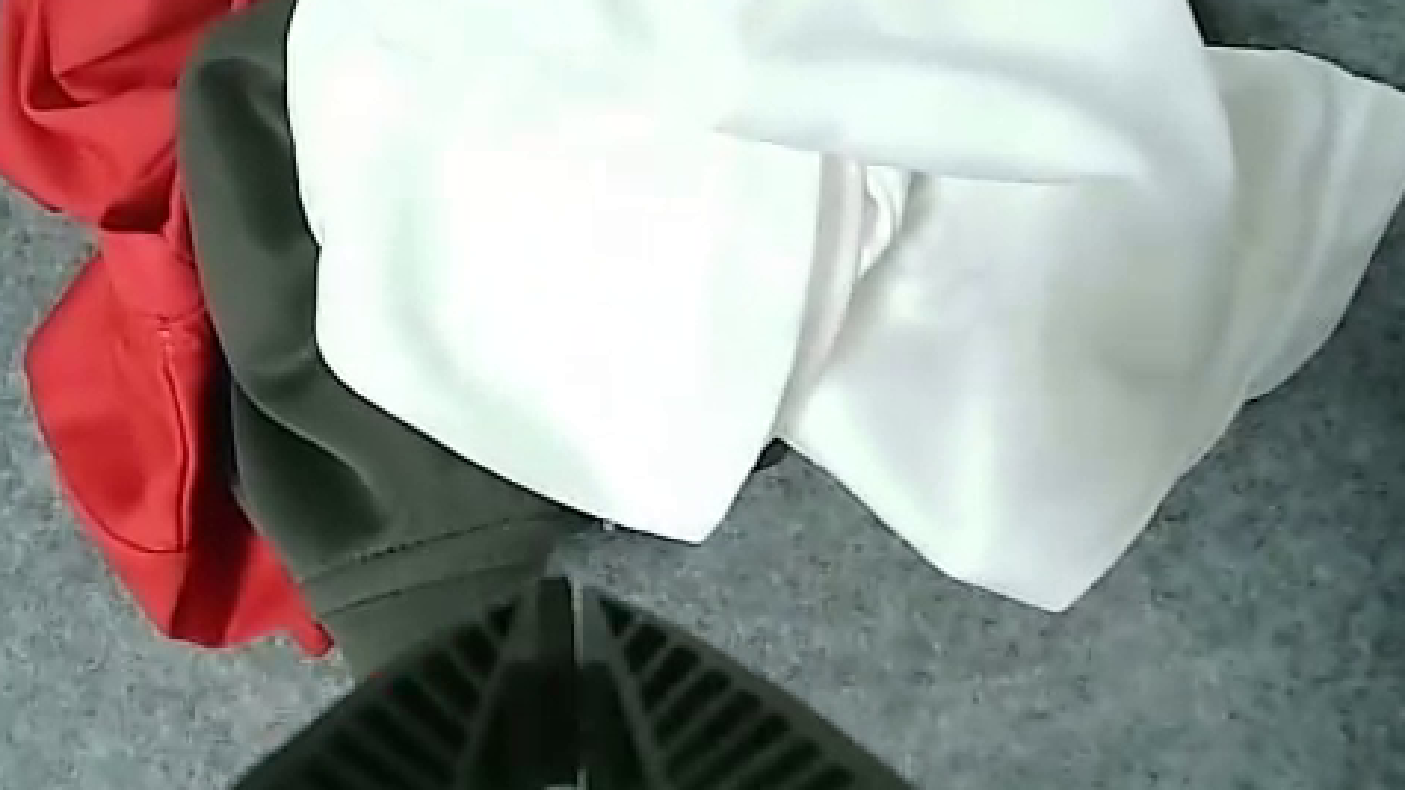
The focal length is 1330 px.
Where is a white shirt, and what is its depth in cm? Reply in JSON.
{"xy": [687, 122], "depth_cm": 18.8}
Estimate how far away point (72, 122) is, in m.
0.271
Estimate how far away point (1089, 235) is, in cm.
19.4
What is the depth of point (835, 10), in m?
0.185
